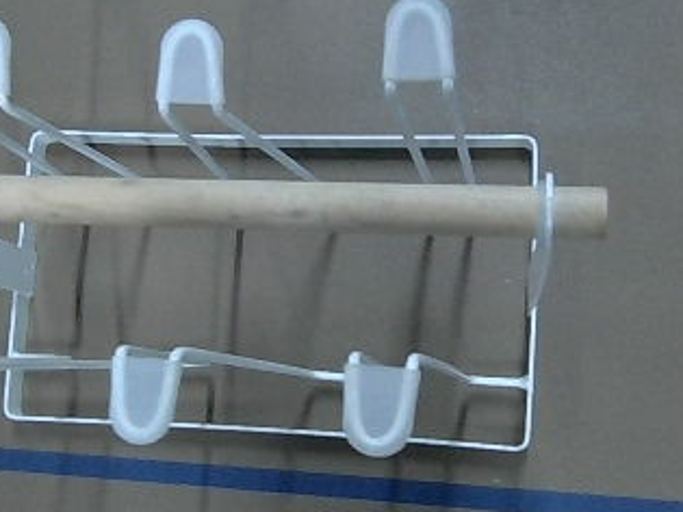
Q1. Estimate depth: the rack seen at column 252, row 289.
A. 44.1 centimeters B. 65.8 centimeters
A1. A. 44.1 centimeters

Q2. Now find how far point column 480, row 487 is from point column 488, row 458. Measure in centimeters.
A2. 1.2 centimeters

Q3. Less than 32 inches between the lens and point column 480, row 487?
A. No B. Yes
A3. B. Yes

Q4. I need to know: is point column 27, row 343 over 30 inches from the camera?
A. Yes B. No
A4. B. No

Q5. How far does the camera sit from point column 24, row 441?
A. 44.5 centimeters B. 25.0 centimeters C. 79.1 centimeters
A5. A. 44.5 centimeters

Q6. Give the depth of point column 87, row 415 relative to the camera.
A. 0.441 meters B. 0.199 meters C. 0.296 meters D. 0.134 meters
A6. A. 0.441 meters

